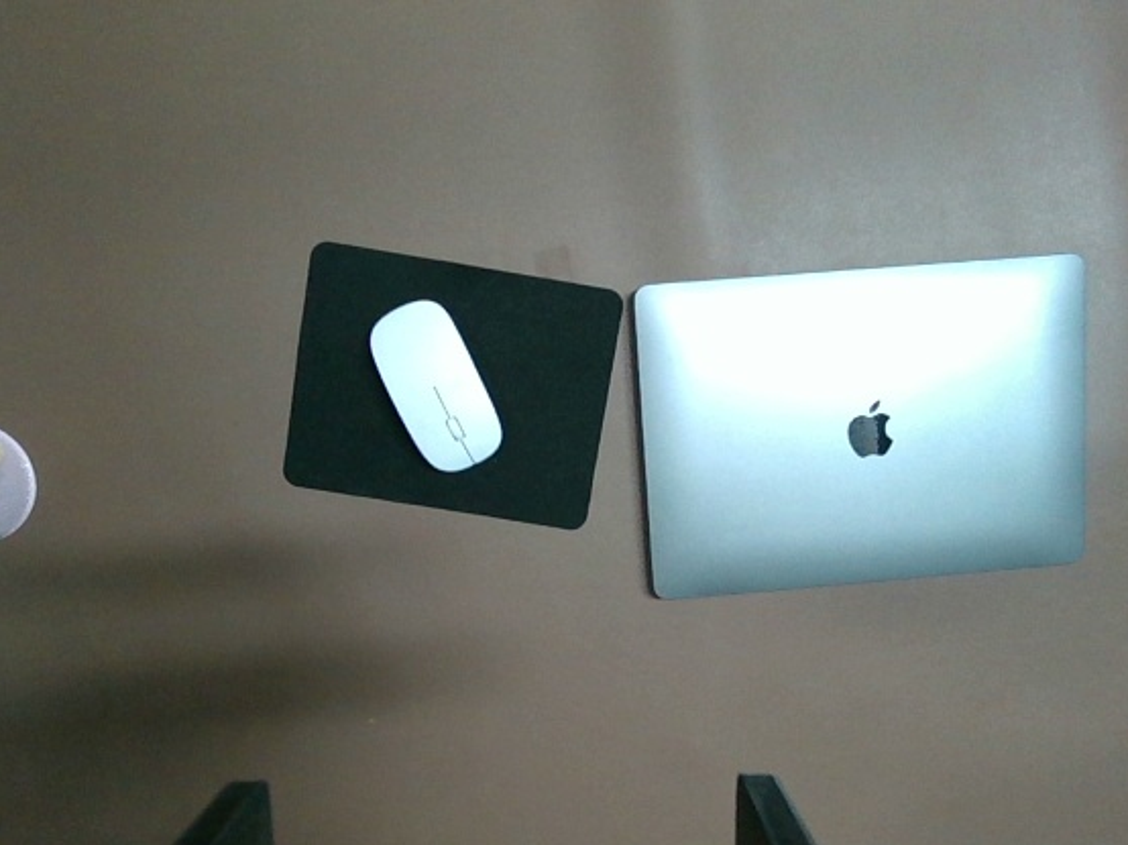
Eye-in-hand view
> When pixel columns are numbered from the left, which object has the smaller column index, the white mouse or the laptop?
the white mouse
> For the laptop to come late in a sideways sweep across the picture, which side should the sweep start on, right or left?
left
> If the camera can't move and both are equally far away, which of the white mouse or the laptop would need a more wide-angle setting to fill the picture?
the laptop
> If the arm's fingers were set just wide enough for the white mouse, would they be too wide for the laptop?
no
